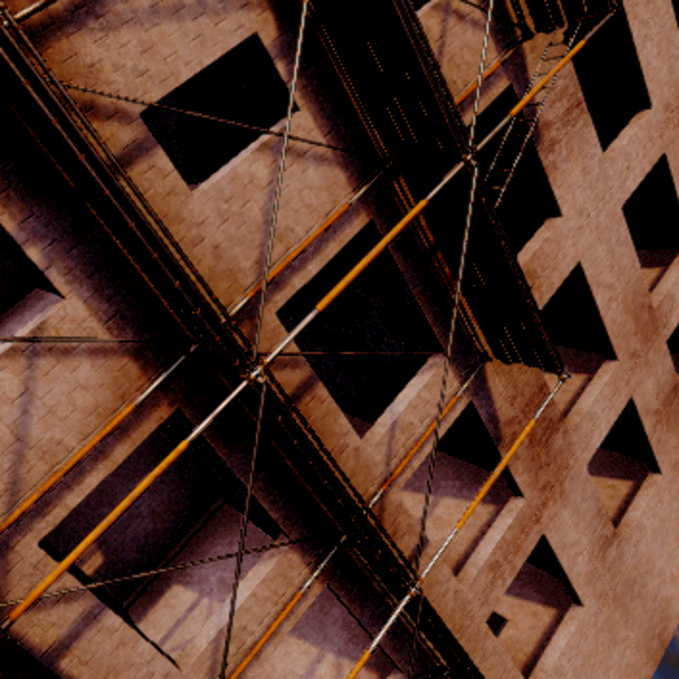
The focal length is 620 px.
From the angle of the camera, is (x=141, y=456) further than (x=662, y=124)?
Yes

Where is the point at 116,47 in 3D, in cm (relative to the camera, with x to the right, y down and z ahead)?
(-254, -333, 658)

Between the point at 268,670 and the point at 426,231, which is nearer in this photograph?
the point at 426,231

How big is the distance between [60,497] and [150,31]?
5511 millimetres

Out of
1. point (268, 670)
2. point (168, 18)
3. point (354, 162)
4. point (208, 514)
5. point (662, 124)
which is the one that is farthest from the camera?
point (208, 514)

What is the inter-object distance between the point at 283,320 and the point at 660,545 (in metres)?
11.3

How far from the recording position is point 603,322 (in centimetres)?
1378

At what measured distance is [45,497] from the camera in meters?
6.94

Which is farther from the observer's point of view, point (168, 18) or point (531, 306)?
point (531, 306)

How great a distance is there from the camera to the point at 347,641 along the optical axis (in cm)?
1285

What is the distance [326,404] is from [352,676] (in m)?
3.45

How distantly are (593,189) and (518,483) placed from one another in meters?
6.14

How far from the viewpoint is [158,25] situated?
6.83 m

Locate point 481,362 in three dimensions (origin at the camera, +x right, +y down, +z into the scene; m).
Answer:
(2.45, 0.35, 11.06)

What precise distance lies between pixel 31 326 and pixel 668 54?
14.4 metres

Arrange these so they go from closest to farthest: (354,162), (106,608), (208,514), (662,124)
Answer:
(106,608)
(354,162)
(662,124)
(208,514)

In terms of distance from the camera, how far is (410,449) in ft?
34.7

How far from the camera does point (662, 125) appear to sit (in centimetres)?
1418

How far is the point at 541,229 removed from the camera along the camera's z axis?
1234 cm

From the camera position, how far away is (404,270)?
9.89 meters

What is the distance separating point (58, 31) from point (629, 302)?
41.8ft

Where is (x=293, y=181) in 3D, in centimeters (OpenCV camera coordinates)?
(-66, -220, 832)

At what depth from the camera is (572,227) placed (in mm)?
12558
